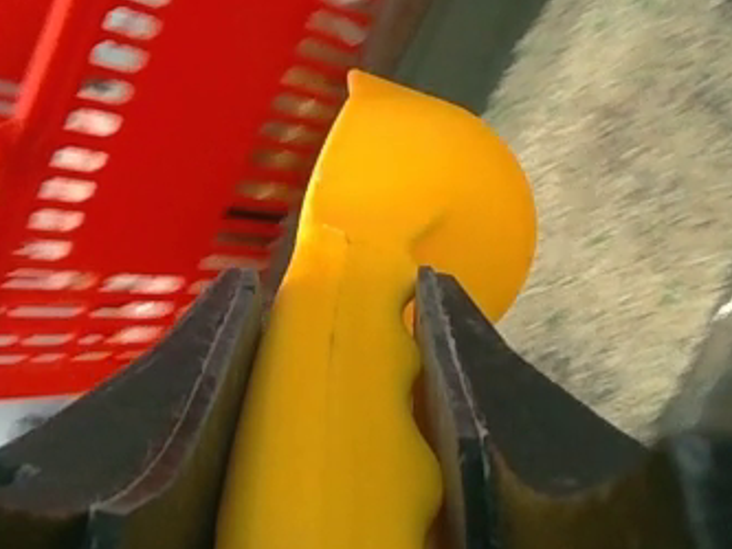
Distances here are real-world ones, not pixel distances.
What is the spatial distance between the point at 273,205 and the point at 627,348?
0.635 ft

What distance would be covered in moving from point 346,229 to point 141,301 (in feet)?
1.101

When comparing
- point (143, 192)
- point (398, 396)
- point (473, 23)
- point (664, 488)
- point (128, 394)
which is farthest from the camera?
point (473, 23)

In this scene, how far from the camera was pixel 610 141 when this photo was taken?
1.447ft

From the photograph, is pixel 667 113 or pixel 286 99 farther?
pixel 286 99

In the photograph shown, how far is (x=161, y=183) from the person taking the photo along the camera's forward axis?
0.446m

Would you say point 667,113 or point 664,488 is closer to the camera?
point 664,488

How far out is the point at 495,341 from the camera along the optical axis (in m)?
0.113

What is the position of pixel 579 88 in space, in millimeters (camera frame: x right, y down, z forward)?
(104, -91, 458)

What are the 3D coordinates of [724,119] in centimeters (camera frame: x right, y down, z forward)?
(15.2, -6.6, 40.1)

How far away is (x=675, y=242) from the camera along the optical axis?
0.411 m

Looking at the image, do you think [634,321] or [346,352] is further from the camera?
[634,321]

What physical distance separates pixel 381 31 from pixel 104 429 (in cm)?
37.7

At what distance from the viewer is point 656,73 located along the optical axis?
42.9 cm

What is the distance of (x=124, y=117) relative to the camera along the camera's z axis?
0.414m

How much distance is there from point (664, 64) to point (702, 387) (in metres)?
0.182

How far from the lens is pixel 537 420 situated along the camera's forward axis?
9.0cm

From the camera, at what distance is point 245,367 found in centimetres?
11.7

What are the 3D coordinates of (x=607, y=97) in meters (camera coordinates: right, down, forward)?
(0.115, -0.084, 0.446)

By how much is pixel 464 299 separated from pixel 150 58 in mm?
312

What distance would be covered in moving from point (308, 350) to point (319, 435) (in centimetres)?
1.8

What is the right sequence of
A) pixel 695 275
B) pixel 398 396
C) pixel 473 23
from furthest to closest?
pixel 473 23 > pixel 695 275 > pixel 398 396

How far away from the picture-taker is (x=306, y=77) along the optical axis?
1.525 ft
